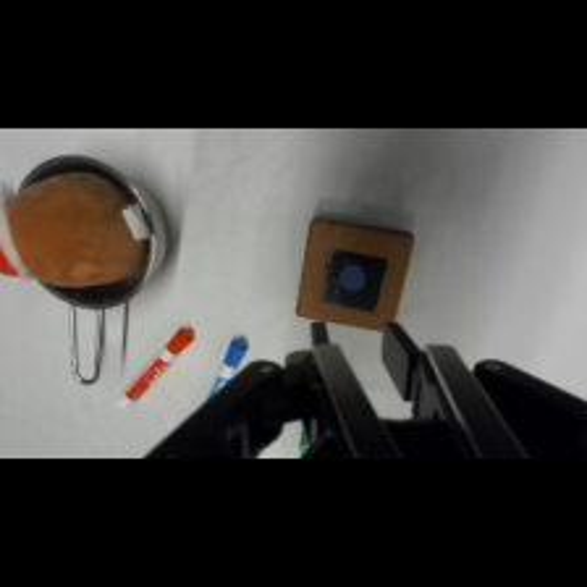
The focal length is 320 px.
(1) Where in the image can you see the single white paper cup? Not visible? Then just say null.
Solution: null
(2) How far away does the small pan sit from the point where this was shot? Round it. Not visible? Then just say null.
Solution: Approximately 29 cm
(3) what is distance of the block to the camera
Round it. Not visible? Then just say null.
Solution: Approximately 27 cm
